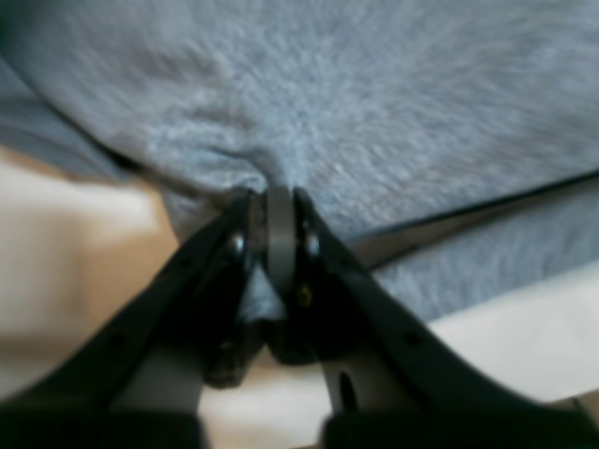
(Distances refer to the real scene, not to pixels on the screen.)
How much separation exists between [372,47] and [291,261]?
9.6 cm

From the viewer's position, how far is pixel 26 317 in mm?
168

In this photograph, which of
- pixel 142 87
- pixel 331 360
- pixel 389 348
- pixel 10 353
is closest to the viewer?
pixel 389 348

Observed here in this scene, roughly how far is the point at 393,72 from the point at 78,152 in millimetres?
136

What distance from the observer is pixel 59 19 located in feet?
0.426

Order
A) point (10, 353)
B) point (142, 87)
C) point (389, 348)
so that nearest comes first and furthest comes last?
point (389, 348) → point (142, 87) → point (10, 353)

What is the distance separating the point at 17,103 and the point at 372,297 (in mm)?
166

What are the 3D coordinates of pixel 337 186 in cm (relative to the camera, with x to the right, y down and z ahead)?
(1.4, -1.5, 13.3)

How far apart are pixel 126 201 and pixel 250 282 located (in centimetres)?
7.9

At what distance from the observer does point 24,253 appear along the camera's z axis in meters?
0.160

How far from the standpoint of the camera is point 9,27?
5.14 inches

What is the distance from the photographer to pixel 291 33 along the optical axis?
5.34 inches

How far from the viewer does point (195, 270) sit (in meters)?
0.080

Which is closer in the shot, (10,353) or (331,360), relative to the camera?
(331,360)

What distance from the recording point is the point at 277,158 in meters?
0.127

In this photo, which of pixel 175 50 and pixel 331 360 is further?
pixel 175 50

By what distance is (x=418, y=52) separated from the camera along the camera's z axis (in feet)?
0.458

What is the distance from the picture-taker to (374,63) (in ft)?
0.461

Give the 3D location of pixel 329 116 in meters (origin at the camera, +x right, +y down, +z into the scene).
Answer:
(0.011, -0.044, 0.140)

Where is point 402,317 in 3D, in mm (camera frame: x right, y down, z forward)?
(20, 19, 70)

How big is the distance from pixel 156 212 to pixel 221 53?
0.231 feet

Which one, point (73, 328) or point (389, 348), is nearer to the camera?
point (389, 348)

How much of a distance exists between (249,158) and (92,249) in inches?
3.55
